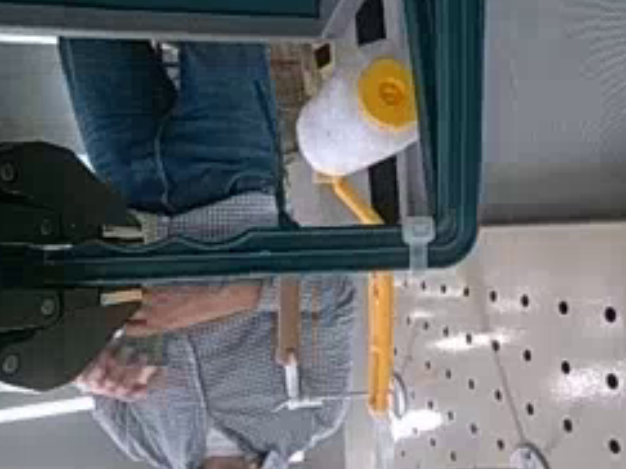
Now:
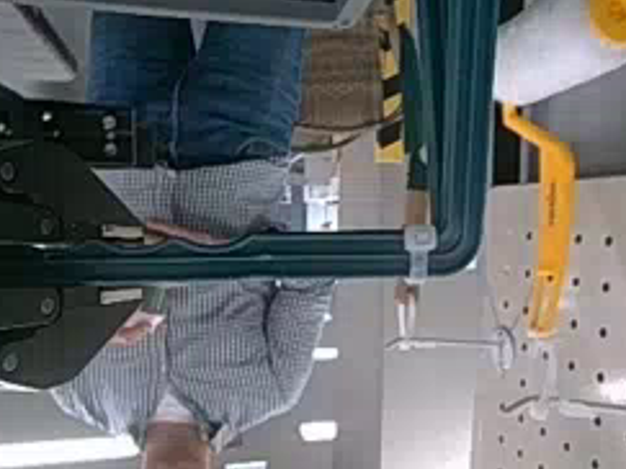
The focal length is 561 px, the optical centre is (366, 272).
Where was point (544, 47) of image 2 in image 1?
[333, 130]
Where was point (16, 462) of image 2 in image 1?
out of view
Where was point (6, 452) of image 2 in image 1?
out of view
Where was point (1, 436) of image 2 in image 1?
out of view
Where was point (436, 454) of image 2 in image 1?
out of view
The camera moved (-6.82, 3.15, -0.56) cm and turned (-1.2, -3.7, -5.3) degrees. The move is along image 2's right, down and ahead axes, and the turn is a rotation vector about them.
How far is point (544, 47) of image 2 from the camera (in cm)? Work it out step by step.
In image 1: (333, 130)
Lens distortion: small
Without the rotation = (333, 130) rotated by (1.2, 3.7, 5.3) degrees = (383, 117)
Disparity in x = 383 - 544 = -161 px
Pixels from centre = 383 - 366 = 17 px
Depth = (focal length * move right - pixels from centre * move ahead) / disparity = (561 * (-6.82) - 17 * (-0.56)) / (-161) = (-3826.02 - (-9.52)) / (-161) = -3816.5 / (-161) = 23.7 cm
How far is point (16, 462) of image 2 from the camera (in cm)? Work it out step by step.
In image 1: out of view, so can't triangulate
Estimated depth ≈ 329.1 cm
